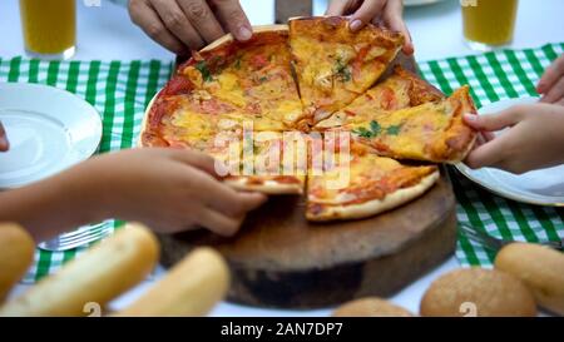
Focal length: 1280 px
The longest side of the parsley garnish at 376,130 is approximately 0.048 m.
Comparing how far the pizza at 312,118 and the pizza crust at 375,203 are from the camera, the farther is the pizza.
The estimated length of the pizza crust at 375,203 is 0.121 m.
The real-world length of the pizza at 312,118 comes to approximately 0.329 m.
